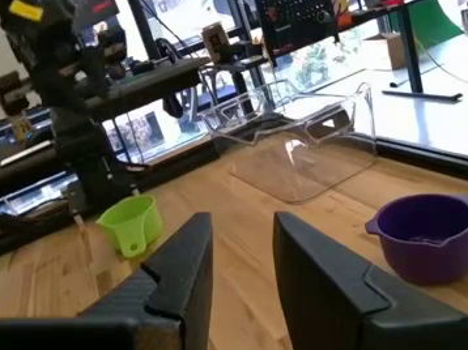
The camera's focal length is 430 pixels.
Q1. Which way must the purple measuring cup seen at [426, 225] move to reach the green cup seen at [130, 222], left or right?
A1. Left.

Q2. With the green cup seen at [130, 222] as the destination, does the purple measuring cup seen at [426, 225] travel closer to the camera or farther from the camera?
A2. Farther.

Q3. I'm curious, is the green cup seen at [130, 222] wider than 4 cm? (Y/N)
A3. Y.

